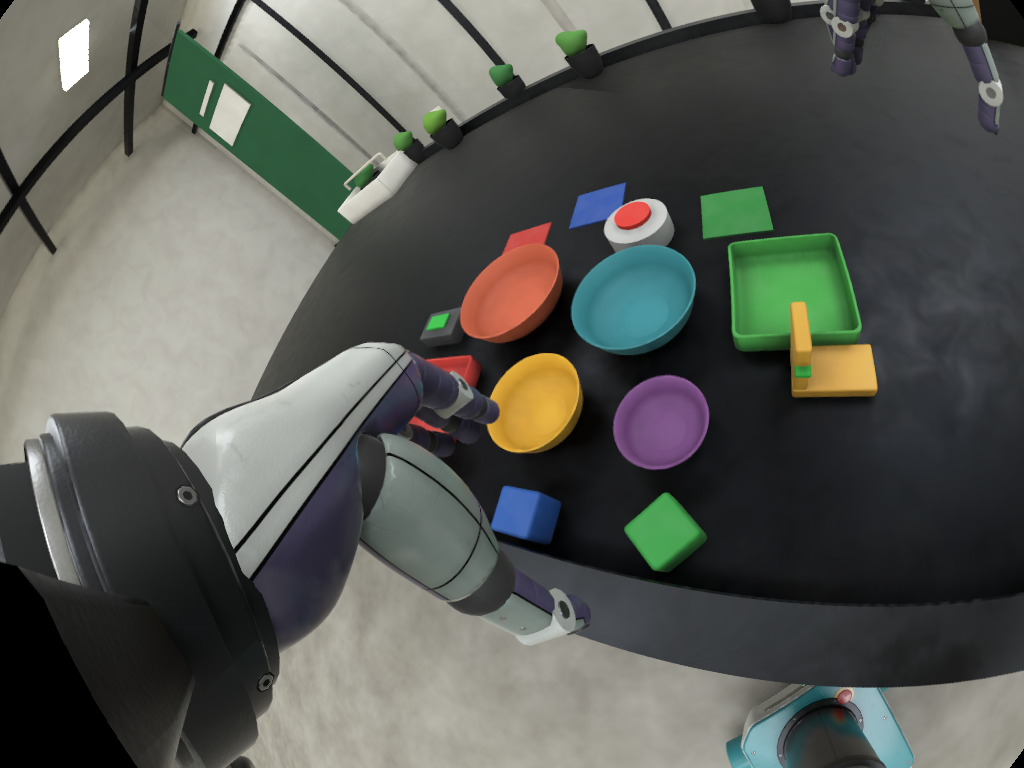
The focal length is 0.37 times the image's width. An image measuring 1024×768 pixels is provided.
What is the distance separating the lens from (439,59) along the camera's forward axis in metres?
2.394

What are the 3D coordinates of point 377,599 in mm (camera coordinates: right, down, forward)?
(-639, 1024, 1523)

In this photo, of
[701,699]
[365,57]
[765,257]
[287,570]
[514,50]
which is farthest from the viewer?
[365,57]

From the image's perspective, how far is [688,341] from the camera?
394mm

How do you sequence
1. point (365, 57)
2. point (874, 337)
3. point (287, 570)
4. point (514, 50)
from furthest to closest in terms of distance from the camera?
point (365, 57), point (514, 50), point (874, 337), point (287, 570)

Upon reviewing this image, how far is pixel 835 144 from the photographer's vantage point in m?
0.355

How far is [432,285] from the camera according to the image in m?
0.835

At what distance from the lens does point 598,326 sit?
0.462 meters

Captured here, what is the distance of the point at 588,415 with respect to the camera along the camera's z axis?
1.411 feet

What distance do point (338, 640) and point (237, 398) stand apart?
422.2cm

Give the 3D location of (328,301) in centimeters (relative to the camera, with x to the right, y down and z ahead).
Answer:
(-73.4, -33.0, 137.1)

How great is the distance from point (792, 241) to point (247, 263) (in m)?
6.034

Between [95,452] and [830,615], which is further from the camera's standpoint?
[830,615]

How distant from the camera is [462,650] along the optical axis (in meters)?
1.162

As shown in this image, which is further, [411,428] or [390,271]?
[390,271]

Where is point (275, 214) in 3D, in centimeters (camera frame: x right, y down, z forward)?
(-364.9, -261.5, 465.3)

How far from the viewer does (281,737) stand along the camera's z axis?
1378 mm

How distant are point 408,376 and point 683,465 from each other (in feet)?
1.010

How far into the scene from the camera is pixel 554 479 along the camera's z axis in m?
0.416

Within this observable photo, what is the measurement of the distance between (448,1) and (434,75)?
0.773 m

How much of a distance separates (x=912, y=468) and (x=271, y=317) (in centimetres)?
607.9

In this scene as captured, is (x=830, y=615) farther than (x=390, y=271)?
No

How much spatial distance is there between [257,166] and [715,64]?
10.885 feet
